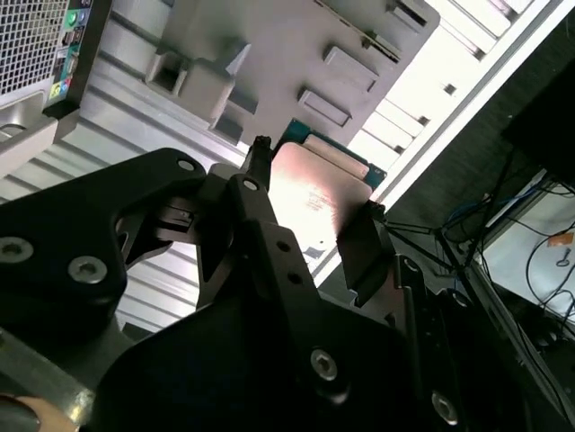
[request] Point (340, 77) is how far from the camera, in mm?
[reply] 355 millimetres or so.
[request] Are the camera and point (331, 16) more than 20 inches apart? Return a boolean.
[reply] False
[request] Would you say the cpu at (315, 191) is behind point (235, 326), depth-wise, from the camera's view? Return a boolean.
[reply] True
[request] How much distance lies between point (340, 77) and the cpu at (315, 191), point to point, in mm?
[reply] Straight line: 248 millimetres.
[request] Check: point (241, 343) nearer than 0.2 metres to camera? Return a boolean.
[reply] True
